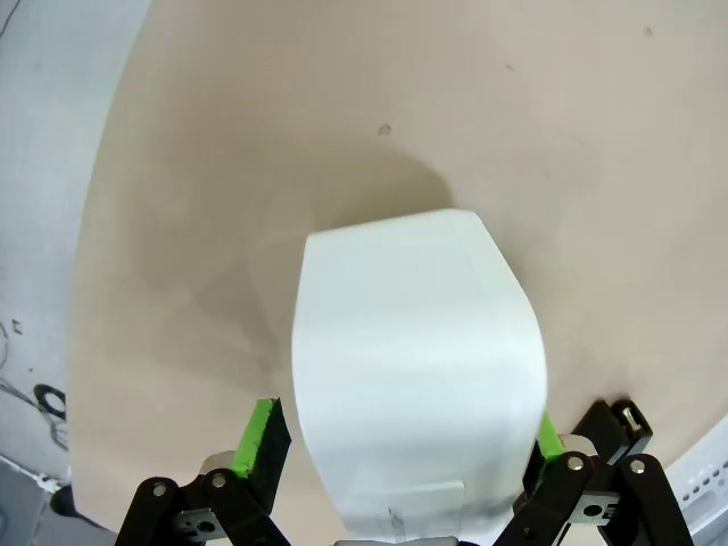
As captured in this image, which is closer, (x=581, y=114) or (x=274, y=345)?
(x=581, y=114)

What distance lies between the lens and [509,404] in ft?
0.232

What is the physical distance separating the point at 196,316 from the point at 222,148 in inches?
2.53

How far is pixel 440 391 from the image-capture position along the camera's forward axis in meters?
0.071

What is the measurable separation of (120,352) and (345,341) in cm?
12.6

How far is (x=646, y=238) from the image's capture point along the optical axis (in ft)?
0.456

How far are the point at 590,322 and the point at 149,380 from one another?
0.637ft

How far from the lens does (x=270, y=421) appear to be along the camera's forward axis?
0.123 meters

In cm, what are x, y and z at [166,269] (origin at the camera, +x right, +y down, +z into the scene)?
(-6.8, -0.4, 13.2)

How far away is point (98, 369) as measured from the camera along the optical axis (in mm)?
156

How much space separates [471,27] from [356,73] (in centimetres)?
3.5

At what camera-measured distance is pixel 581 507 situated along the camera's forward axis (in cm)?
8.3

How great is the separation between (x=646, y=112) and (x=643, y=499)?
12.2 centimetres

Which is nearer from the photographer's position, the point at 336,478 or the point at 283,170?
the point at 336,478

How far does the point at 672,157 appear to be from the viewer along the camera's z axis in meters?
0.121

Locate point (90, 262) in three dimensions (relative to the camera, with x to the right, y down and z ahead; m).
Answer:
(-0.100, -0.006, 0.127)

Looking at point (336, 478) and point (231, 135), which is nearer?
point (336, 478)

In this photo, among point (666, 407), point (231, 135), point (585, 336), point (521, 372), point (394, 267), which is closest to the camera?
point (521, 372)

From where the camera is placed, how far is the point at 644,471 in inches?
3.05

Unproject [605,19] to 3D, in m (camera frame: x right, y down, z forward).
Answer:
(0.076, -0.081, 0.095)

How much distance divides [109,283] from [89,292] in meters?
0.012

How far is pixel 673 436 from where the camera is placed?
0.239 m

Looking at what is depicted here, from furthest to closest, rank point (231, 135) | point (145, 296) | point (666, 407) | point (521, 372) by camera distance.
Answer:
point (666, 407)
point (145, 296)
point (231, 135)
point (521, 372)
